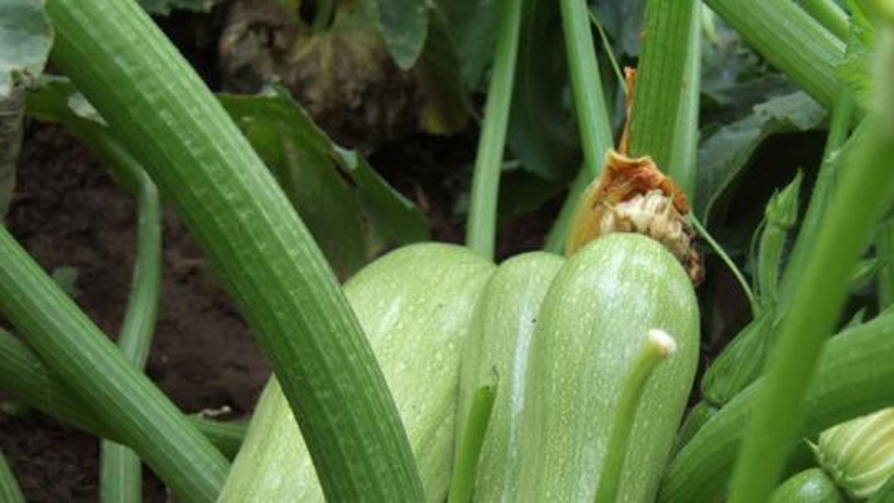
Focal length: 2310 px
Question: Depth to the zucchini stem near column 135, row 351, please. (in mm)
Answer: About 1209 millimetres.

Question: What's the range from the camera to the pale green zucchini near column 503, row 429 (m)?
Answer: Roughly 1.007 metres from the viewpoint.

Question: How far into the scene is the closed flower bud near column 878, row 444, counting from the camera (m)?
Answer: Roughly 0.984 metres from the viewpoint.

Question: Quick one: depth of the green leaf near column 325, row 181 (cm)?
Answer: 125.1 centimetres, roughly.

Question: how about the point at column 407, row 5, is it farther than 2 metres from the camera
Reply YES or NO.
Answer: NO

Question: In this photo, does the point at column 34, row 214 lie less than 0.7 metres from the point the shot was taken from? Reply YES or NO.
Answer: NO

